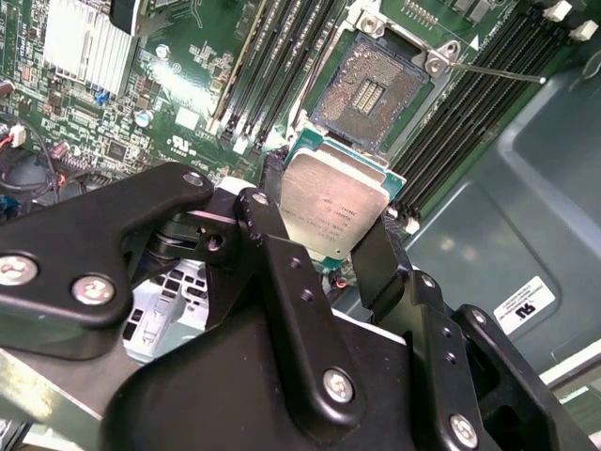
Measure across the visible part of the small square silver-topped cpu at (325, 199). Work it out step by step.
True size ≈ 4.3 cm
Opposite edges: (282, 174), (372, 226)
Size in pixels = √((372 - 282)² + (226 - 174)²) = 104 px
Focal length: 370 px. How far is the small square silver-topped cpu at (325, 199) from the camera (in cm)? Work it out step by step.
Distance = focal length · true size / size in pixels = 370 · 4.3 / 104 = 15.3 cm
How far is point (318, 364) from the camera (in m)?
0.064
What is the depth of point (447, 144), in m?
0.248
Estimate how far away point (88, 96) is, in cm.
23.4
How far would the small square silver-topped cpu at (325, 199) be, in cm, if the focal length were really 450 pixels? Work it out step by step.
Distance = focal length · true size / size in pixels = 450 · 4.3 / 104 = 18.6 cm
